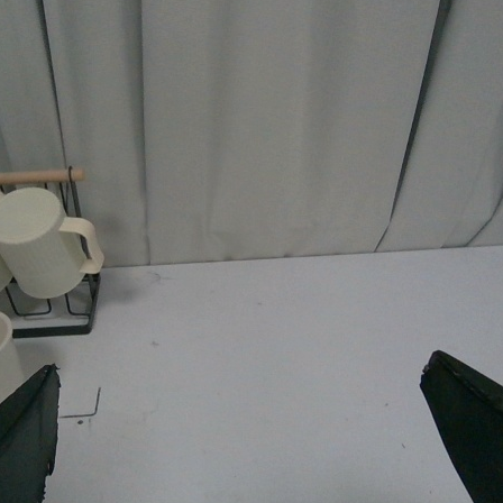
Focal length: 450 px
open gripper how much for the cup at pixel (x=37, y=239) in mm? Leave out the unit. 84
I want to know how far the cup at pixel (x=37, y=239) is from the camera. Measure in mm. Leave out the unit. 417
